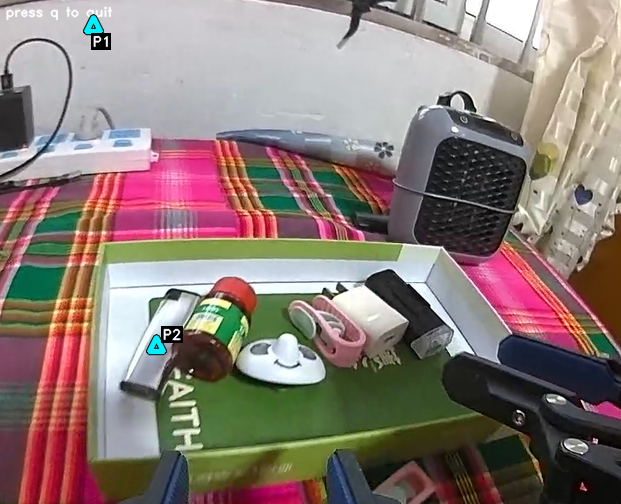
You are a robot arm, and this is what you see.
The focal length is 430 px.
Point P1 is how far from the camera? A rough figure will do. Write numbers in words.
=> forty-nine centimetres
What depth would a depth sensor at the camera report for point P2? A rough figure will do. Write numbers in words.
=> twenty-one centimetres
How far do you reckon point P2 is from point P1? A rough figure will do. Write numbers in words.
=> fifty-two centimetres
